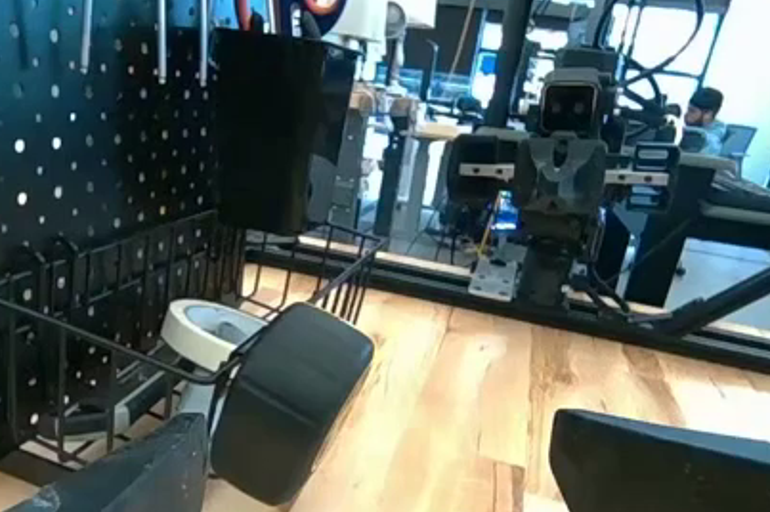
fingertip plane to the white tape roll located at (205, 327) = 0.304 m
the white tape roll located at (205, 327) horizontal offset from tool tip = 0.095 m to the left
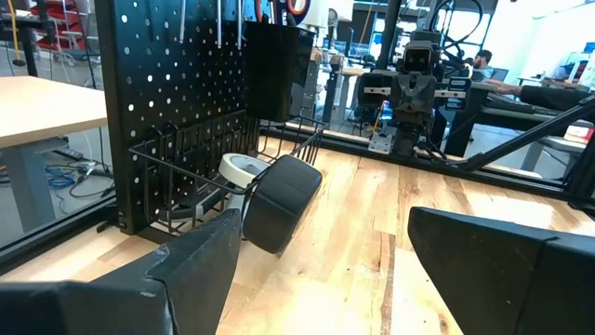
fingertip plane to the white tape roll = 0.298 m
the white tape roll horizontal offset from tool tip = 0.094 m to the left
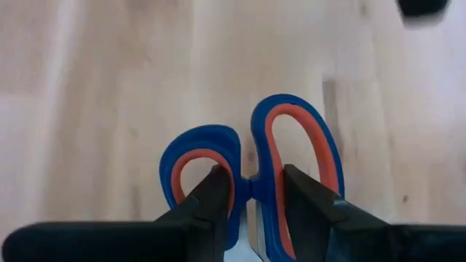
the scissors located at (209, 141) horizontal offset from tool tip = 0.020 m to the left
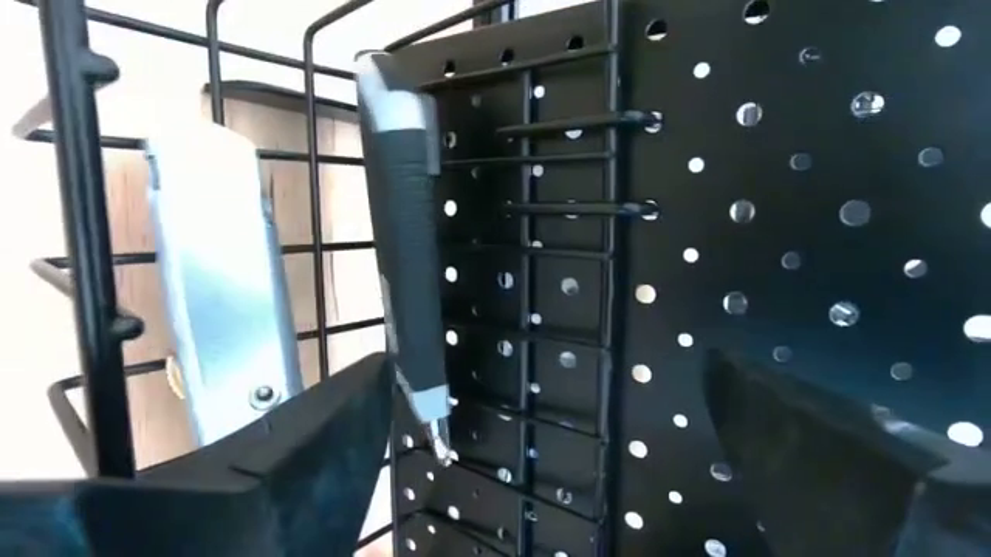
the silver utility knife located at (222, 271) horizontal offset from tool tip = 0.079 m to the left
